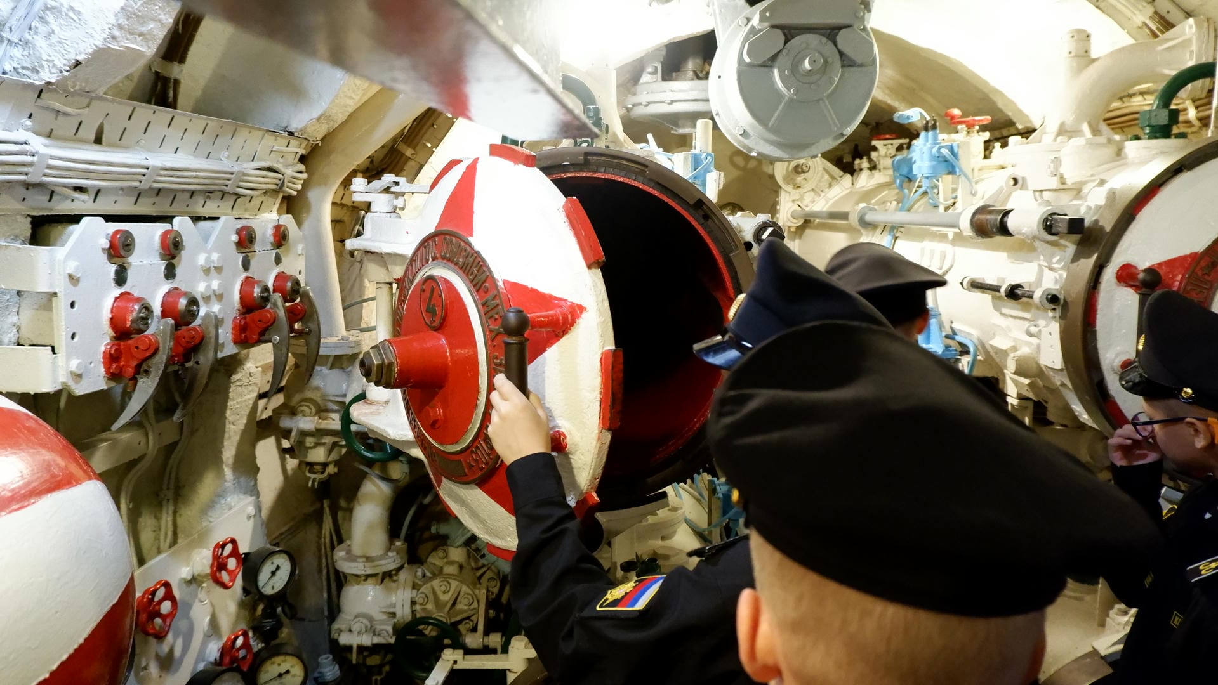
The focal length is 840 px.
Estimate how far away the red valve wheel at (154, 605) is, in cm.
121.2
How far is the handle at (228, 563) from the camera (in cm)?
138.5
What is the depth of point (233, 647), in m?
1.409
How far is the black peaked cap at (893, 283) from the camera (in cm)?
168.0
